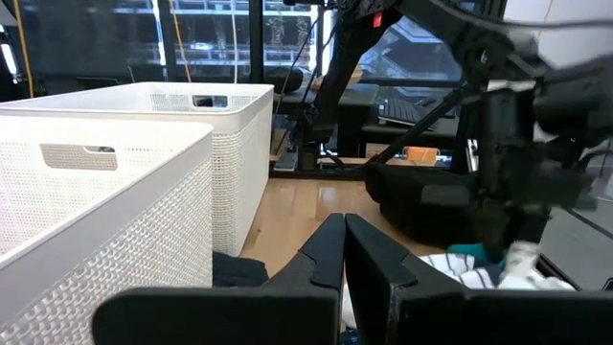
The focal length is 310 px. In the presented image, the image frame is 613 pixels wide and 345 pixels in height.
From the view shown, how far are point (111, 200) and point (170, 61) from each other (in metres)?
3.29

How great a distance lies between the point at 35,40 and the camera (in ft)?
9.33

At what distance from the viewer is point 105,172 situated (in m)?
0.32

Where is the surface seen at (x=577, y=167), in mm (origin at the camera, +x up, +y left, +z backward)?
(9, -264, -302)

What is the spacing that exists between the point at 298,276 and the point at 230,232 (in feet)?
1.26

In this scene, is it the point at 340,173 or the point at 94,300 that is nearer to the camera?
the point at 94,300

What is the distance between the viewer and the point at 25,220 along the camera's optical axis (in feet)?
1.12

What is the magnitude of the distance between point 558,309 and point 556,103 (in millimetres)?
363

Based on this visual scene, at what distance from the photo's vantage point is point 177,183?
223 millimetres

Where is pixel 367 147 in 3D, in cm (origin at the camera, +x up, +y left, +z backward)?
(10.2, -20.5, -110.0)

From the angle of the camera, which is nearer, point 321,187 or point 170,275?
point 170,275

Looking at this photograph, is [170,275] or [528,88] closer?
[170,275]

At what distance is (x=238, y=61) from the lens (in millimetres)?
3038

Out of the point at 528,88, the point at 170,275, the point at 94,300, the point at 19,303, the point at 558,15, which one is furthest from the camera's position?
the point at 558,15

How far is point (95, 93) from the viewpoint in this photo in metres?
0.51

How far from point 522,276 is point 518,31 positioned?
0.28m

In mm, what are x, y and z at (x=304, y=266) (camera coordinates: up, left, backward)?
(-20, 1, -67)

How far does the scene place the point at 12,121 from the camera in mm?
310

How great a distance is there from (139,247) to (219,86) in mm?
580

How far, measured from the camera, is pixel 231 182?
15.62 inches

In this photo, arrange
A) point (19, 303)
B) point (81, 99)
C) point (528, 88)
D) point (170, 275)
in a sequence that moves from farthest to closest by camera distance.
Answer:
point (81, 99), point (528, 88), point (170, 275), point (19, 303)

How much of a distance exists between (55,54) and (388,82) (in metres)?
3.22

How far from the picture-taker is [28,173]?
325 millimetres
